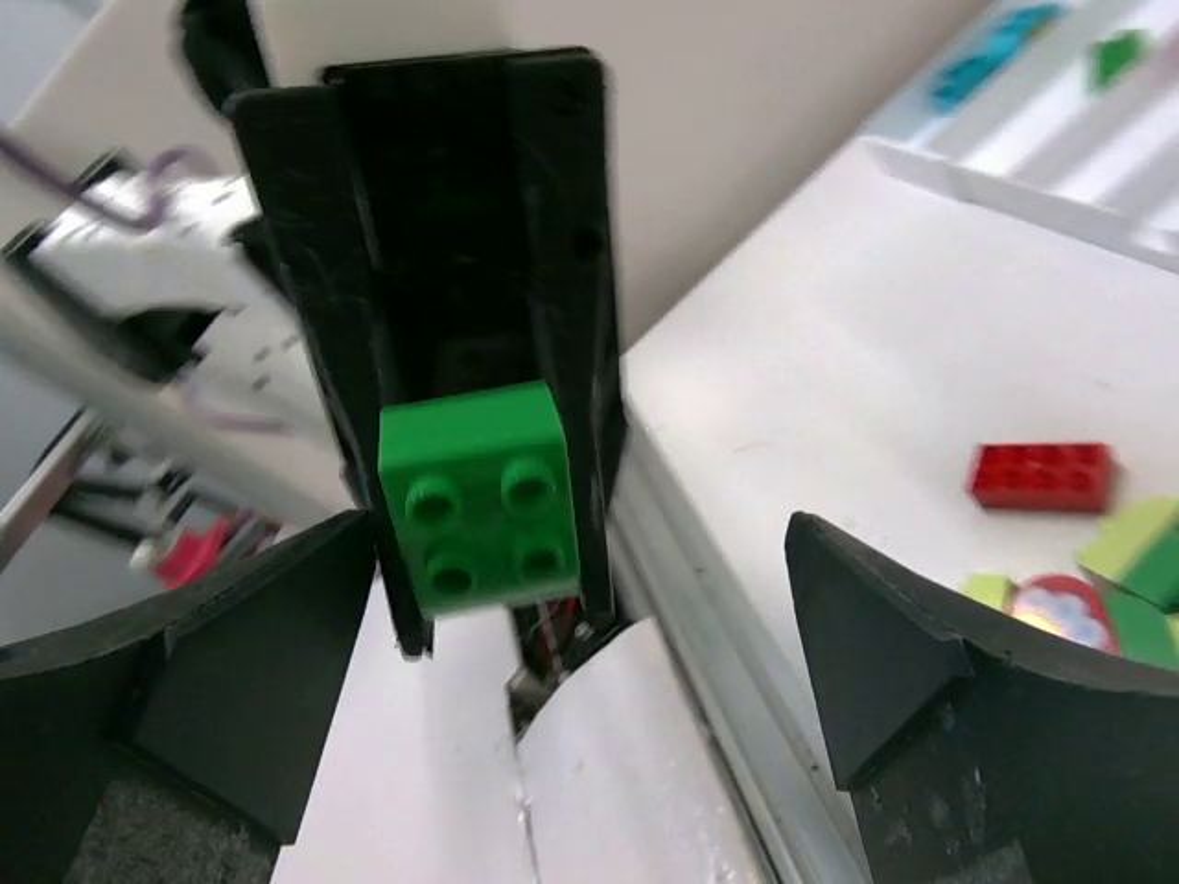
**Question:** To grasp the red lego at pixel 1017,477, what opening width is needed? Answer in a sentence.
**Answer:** I'd say 3.5 cm.

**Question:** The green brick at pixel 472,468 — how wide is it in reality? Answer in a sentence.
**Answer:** I'd say 3.1 cm.

